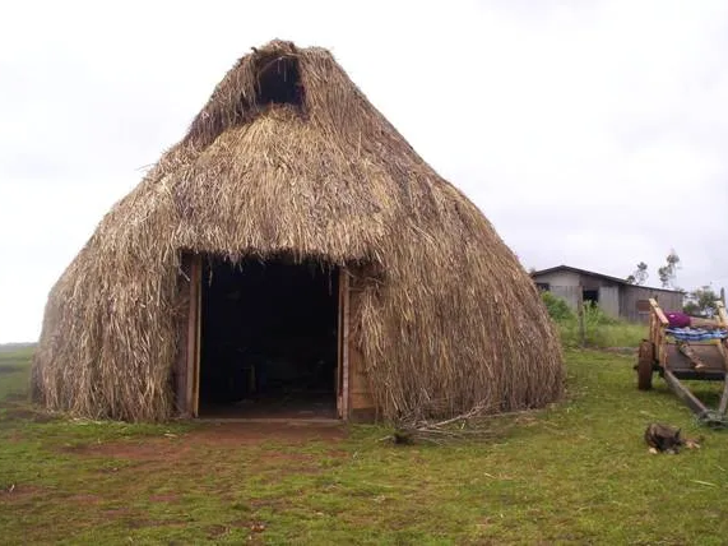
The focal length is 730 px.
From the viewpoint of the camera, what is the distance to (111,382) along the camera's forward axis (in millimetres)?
8819

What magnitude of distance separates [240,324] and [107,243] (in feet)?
20.9

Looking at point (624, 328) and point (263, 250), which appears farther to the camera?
point (624, 328)

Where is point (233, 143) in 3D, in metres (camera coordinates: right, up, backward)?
(-1.86, 1.85, -10.43)

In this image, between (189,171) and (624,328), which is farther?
(624,328)

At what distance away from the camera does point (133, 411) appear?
877cm

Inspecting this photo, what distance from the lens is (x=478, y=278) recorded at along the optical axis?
9586mm

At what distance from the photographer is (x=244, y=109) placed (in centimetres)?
1129

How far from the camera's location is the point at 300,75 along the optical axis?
36.7ft

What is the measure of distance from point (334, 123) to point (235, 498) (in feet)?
21.5

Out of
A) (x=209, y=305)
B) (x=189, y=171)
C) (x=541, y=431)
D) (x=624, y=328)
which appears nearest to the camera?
(x=541, y=431)

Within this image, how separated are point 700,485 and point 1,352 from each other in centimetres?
2449

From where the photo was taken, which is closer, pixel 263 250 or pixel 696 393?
pixel 263 250

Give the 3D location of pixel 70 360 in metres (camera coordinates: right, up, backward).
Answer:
(-3.68, -1.10, -9.21)

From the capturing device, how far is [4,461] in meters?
6.85

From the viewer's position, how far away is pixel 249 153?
1001 cm

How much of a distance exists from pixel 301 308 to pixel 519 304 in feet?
22.1

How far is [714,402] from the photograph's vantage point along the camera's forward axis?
9796mm

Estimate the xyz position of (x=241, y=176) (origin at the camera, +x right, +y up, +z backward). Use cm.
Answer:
(-161, 127, -962)

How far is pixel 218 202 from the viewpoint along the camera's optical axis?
9293mm

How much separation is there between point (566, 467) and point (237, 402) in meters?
6.22

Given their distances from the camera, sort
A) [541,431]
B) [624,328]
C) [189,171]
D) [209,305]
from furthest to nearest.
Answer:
[624,328] > [209,305] > [189,171] > [541,431]

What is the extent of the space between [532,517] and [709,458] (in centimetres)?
242
